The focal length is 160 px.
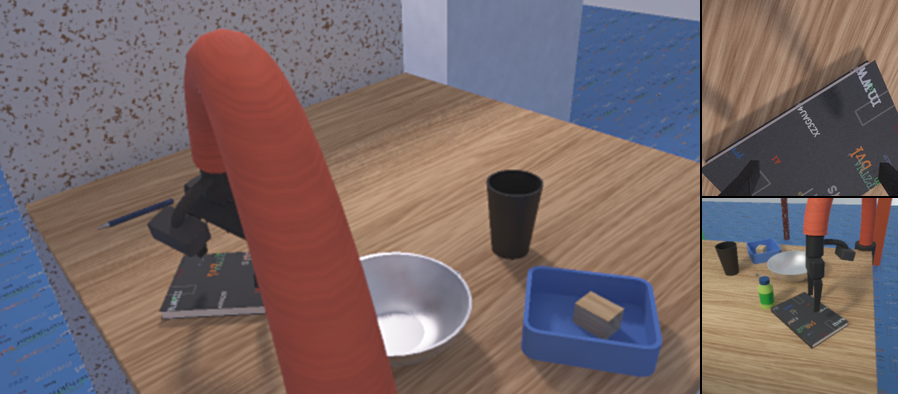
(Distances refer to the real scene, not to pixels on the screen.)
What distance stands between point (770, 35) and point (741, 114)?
0.249 feet

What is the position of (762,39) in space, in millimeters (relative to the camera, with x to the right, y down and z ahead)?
(-32, -50, 143)

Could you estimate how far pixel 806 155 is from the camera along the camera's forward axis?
0.519 ft

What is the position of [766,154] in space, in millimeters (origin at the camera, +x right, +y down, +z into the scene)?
(-31, 52, 152)

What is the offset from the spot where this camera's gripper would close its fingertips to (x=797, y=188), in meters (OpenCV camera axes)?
(-0.018, 0.035, 0.037)

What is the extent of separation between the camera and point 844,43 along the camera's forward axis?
0.153m

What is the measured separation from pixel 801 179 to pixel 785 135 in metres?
0.051

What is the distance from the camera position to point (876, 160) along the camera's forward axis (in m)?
0.171

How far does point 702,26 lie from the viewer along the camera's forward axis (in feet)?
0.442

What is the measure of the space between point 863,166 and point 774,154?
0.095 m

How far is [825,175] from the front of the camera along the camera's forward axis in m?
0.166

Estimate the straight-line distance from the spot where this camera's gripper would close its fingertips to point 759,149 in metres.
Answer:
0.057

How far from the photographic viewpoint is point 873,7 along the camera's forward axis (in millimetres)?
149

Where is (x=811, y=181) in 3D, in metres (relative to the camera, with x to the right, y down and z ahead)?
(0.012, 0.084, 0.166)

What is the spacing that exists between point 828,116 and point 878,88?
0.181ft

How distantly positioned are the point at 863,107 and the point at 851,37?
0.220 feet

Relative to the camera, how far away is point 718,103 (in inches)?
5.91

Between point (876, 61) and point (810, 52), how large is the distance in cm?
6.8

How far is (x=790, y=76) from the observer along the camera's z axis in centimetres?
15.3

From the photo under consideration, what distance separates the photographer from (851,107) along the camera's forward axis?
153 mm
